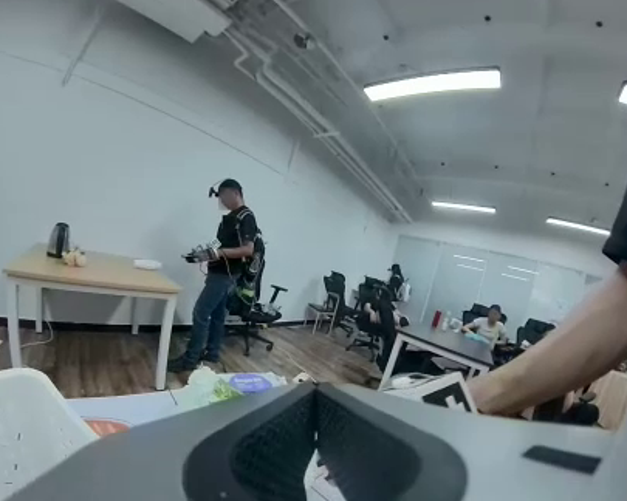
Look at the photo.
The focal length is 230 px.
1. What's the distance from my viewpoint to point (494,272), in feet? Roughly is fine. Leave out the unit.
14
2. What's the distance from my viewpoint to point (237,70), in feet? Roughly is fine. Leave out the unit.
8
3. What's the distance from my viewpoint to point (158,305), in feet? Roughly is fine. Leave out the unit.
7
4. What's the distance from my viewpoint to point (301,104), in feet? Roughly is fine. Leave out the unit.
8
5. What's the distance from my viewpoint to point (285,303), in feet? Roughly is fine. Leave out the unit.
11
6. What's the distance from my viewpoint to point (513,282), in feet? Roughly is fine. Leave out the unit.
13
7. What's the distance from my viewpoint to point (358,214), in feet? Roughly is fine. Leave out the unit.
15
